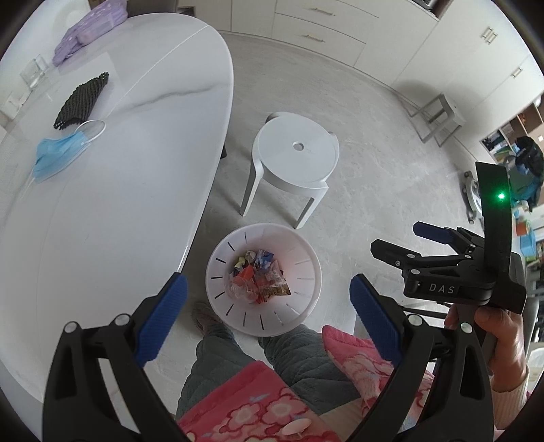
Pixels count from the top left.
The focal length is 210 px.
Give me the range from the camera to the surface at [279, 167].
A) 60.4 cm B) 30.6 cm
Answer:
A)
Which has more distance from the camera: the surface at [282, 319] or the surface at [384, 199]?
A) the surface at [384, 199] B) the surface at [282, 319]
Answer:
A)
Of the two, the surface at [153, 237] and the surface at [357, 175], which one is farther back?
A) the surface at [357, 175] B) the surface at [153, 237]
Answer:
A)
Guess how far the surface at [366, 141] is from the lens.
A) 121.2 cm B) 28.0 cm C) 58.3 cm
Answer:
A)
